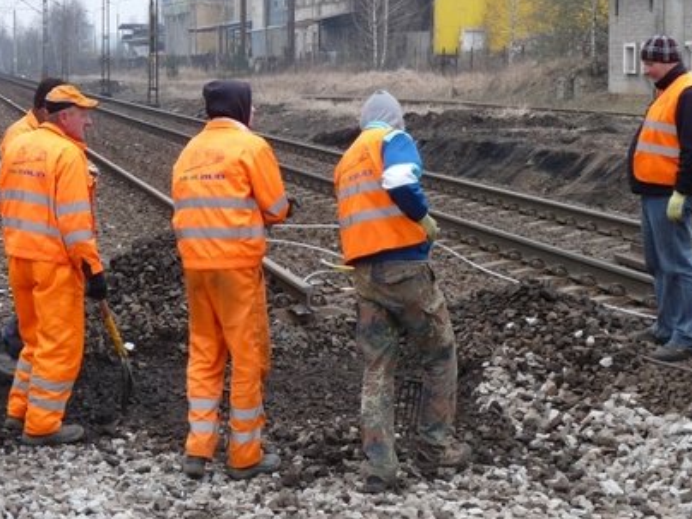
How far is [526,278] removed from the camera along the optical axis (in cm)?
1149

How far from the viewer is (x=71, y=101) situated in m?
6.99

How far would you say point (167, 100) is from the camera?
57823mm

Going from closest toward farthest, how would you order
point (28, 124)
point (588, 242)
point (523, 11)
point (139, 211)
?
point (28, 124) < point (588, 242) < point (139, 211) < point (523, 11)

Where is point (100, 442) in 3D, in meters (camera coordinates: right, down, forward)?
(-1.32, 0.98, 6.95)

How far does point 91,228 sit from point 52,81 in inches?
40.9

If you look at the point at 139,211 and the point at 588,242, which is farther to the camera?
the point at 139,211

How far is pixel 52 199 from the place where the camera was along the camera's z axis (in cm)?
682

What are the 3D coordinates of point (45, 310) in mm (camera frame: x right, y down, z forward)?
(-1593, 271, 6839)

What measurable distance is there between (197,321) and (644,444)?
95.0 inches

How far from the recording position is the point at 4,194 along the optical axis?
23.1ft

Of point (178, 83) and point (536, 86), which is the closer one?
point (536, 86)

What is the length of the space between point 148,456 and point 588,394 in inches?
101

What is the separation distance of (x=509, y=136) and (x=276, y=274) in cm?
1393

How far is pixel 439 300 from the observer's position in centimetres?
644

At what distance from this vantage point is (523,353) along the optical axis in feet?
27.0

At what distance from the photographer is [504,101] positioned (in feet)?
133

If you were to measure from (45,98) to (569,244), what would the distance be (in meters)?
7.85

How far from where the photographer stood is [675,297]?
809 cm

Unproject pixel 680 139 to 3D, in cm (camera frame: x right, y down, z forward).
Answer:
(207, -74, 781)

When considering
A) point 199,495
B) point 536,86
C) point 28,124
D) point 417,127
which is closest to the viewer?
point 199,495

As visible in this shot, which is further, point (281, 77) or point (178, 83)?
point (178, 83)

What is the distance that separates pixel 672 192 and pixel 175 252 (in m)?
4.85
